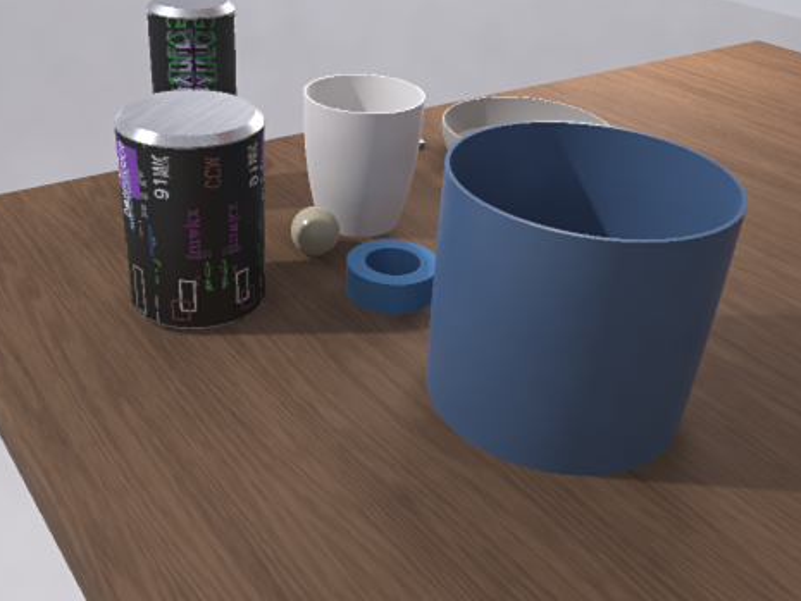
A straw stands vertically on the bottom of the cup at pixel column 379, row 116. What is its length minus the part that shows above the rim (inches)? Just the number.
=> 3.3
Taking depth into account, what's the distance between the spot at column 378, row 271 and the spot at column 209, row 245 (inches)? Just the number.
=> 4.8
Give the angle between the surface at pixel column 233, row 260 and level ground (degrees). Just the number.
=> 90
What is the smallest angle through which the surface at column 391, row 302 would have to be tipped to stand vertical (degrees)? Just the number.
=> 0
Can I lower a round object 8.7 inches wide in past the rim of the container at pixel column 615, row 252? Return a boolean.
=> false
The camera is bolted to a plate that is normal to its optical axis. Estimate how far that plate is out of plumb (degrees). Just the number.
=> 32
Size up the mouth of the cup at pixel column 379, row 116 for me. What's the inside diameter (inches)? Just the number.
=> 2.9
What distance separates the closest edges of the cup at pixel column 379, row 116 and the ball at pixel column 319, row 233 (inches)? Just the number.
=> 0.4
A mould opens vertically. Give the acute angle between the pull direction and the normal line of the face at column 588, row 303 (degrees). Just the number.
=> 90
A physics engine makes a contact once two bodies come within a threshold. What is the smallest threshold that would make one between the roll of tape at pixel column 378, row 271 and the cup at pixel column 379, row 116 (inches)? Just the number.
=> 1.4
